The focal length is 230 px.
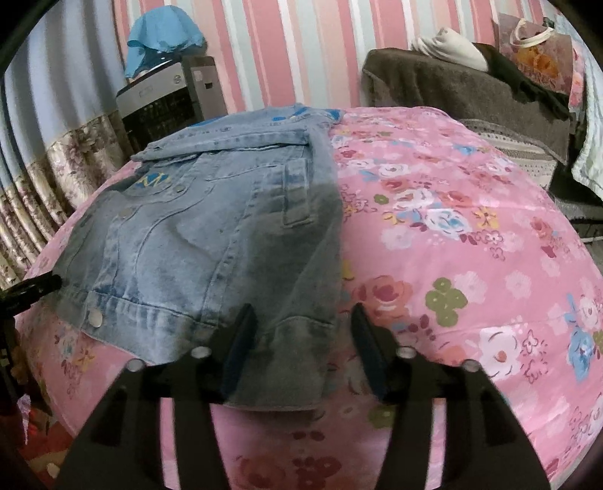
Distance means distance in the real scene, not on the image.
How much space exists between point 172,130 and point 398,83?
801mm

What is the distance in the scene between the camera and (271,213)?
0.190 meters

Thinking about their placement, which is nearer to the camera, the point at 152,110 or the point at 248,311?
the point at 248,311

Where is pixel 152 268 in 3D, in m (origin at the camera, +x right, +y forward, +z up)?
(-0.114, 0.151, -0.016)

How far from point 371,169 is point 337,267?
153 millimetres

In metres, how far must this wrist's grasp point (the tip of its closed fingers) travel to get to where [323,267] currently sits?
0.028

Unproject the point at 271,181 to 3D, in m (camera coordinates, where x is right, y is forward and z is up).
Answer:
(-0.032, 0.236, 0.070)

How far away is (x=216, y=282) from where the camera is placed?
0.473ft

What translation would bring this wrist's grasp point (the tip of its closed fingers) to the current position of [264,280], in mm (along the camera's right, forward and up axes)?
(-24, 10, 17)

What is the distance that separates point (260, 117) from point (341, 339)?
0.438m

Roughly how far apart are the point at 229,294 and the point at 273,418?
3.06 inches

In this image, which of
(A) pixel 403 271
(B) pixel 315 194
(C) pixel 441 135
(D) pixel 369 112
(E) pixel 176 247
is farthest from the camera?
(D) pixel 369 112

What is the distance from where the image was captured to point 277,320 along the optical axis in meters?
0.116

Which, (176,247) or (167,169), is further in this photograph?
(167,169)

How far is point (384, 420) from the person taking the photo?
0.079m

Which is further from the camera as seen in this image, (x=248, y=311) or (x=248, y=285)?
(x=248, y=285)

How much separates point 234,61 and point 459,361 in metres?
1.170

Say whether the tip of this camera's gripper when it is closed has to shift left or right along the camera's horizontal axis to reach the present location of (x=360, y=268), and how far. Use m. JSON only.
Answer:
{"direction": "right", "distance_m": 0.037}

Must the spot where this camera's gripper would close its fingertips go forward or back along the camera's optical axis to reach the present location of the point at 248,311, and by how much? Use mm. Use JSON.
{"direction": "back", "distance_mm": 25}

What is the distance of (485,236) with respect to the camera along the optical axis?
13.9cm

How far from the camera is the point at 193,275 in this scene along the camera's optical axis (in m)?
0.149

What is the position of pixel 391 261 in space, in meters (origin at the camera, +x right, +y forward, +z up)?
(0.059, 0.145, -0.008)

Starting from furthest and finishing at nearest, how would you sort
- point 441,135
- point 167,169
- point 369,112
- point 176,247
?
point 369,112, point 167,169, point 441,135, point 176,247

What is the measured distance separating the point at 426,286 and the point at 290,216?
10.9cm

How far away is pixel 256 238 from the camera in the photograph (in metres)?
0.168

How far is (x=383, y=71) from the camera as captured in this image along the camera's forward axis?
1.779 ft

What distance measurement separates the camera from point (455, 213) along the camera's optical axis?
0.160 m
